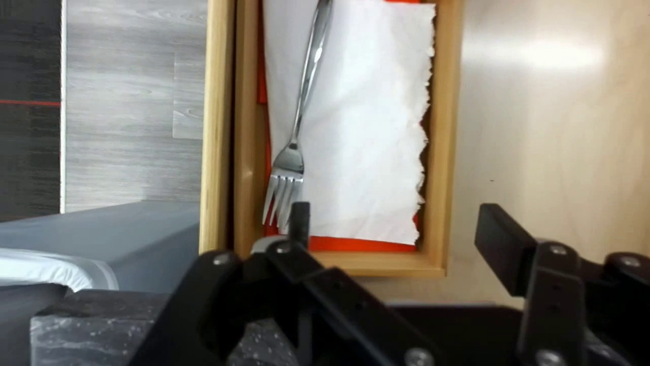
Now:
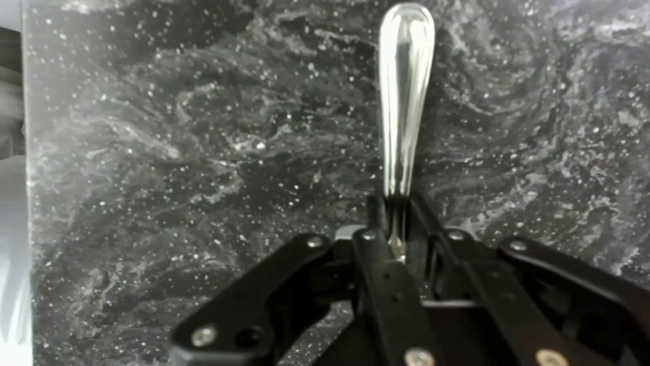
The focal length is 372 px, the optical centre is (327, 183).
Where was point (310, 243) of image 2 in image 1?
on the gripper
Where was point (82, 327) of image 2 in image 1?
out of view
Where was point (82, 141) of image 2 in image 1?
out of view
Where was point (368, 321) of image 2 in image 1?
on the gripper
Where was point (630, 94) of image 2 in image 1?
out of view
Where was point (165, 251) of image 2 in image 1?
out of view
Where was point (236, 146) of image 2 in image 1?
out of view
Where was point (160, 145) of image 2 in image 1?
out of view
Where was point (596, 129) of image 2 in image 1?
out of view
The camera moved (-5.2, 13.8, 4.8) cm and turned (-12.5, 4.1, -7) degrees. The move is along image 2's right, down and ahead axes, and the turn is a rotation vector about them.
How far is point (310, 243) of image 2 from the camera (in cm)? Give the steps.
In image 1: it moves with the camera, so can't triangulate
Estimated depth ~ 11.9 cm
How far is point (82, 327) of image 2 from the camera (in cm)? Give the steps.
In image 1: out of view, so can't triangulate
Estimated depth ~ 18.2 cm
